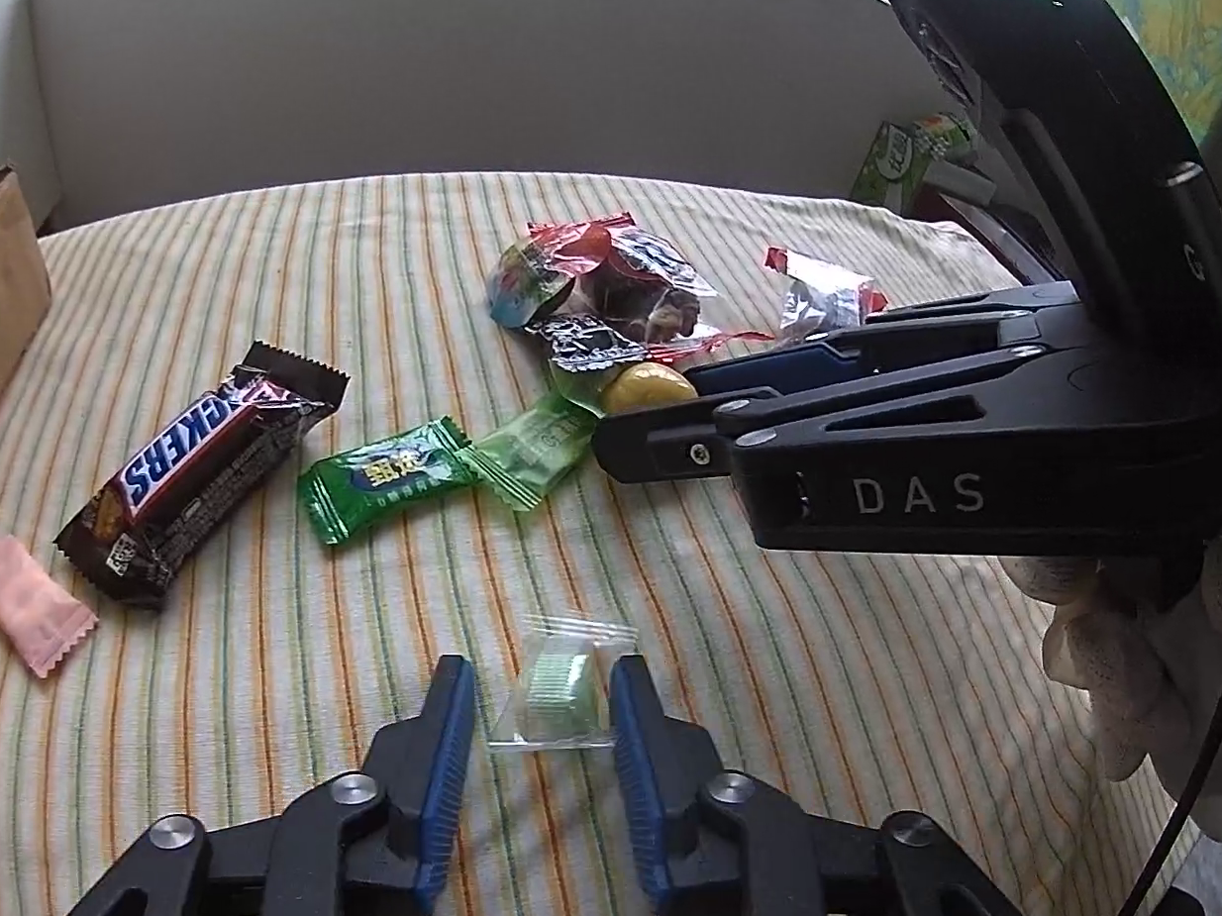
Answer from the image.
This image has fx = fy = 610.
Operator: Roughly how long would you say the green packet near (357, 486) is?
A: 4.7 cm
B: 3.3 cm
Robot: A
